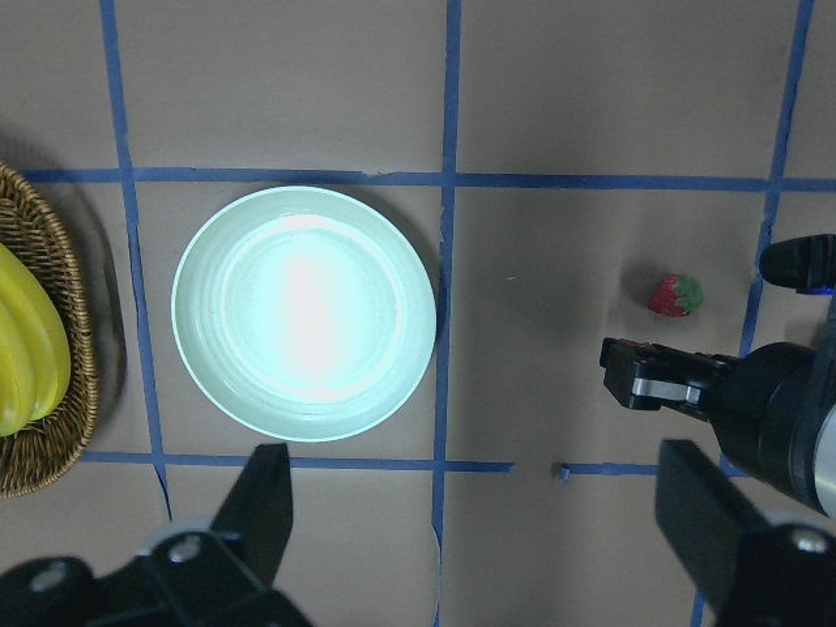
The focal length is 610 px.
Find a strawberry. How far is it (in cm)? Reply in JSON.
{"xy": [677, 297], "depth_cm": 44.0}
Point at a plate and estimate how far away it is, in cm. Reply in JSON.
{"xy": [303, 303], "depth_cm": 46.9}
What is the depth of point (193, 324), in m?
0.46
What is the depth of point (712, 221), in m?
0.45
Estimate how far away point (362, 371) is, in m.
0.48
